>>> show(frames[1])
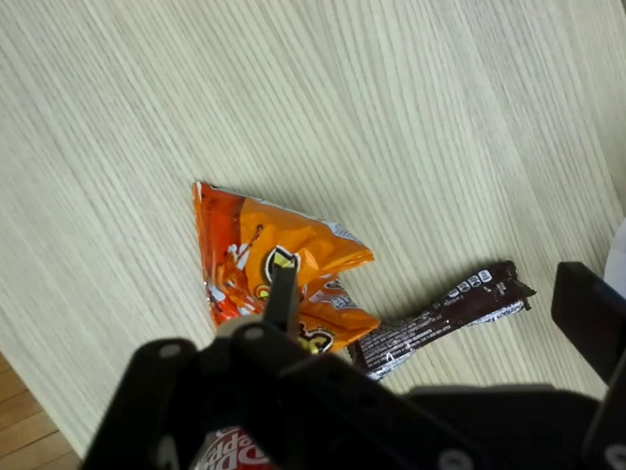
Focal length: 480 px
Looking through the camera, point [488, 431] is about 84 millimeters away.
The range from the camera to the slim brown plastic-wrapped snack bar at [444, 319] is 319 millimeters.
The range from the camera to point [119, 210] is 304 millimeters.
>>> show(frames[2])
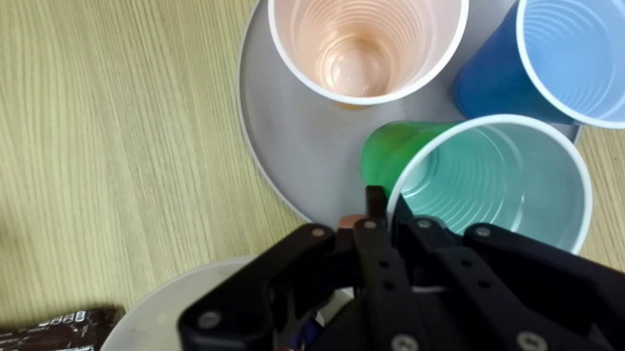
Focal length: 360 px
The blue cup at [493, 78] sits 208 millimeters from the camera.
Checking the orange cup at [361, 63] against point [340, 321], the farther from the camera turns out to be the orange cup at [361, 63].
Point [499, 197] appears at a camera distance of 194 millimeters.
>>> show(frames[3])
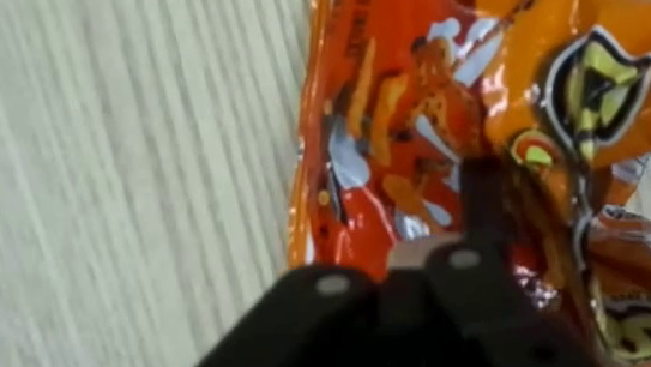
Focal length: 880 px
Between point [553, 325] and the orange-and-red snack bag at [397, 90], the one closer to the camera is point [553, 325].
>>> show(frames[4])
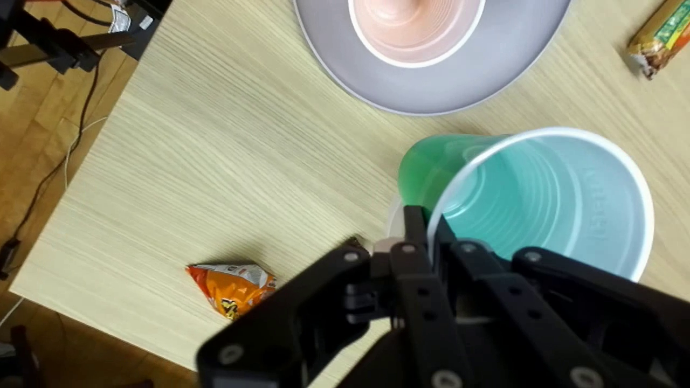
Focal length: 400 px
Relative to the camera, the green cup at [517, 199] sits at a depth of 215 millimeters.
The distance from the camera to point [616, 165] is 140 millimeters.
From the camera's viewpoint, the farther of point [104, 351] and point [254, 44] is point [104, 351].
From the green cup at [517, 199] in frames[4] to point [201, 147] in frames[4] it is 335 millimeters.
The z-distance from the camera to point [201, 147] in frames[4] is 430 millimeters.
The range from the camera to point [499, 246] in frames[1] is 325 millimeters.
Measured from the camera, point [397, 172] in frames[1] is 310 millimeters away.
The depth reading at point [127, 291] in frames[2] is 296 millimeters.
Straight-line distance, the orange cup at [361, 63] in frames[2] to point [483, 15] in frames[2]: 105 millimeters.
